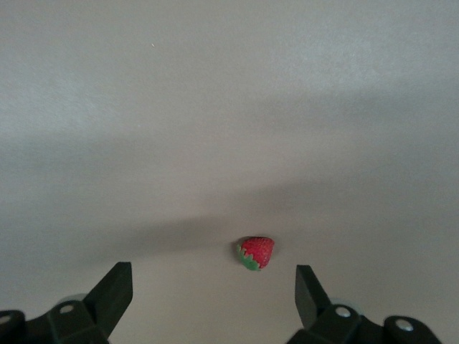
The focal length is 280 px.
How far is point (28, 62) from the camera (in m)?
0.227
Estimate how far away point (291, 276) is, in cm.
29.3
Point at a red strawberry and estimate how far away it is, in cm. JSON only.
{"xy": [255, 250], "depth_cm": 25.8}
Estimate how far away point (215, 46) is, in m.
0.234
